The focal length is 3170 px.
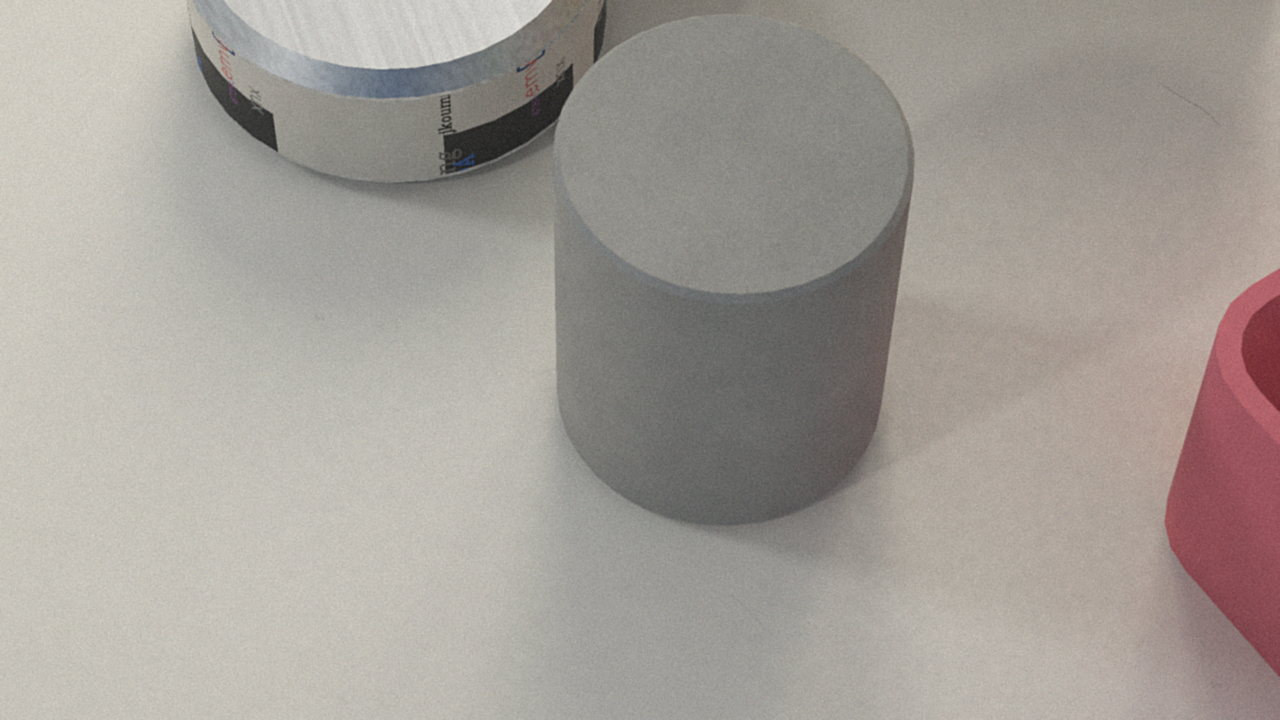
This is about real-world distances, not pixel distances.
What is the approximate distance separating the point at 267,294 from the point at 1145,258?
0.173 metres

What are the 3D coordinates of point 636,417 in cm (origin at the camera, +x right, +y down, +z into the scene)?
(-0.1, 1.0, 56.8)

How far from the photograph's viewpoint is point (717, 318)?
53.4 cm

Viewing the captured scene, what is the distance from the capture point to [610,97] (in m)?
0.552

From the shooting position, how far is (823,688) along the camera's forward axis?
1.884 ft

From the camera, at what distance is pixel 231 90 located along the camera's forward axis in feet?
2.060

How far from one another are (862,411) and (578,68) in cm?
10.1

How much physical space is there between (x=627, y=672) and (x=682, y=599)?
0.018 m

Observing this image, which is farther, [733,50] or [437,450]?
[437,450]

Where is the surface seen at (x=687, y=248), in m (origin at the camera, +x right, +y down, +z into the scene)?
(0.008, -0.019, 0.534)

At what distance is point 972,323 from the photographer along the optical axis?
61.8 cm

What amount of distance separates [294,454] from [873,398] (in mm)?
110

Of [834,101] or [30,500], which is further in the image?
[30,500]

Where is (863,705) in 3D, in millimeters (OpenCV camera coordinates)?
(40, 62, 572)

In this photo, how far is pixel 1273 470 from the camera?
54.1 centimetres

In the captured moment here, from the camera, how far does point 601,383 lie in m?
0.568

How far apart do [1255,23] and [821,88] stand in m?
0.146

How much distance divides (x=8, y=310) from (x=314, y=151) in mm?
67

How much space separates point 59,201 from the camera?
0.631 meters

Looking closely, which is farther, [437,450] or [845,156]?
[437,450]

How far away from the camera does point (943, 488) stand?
0.598 meters
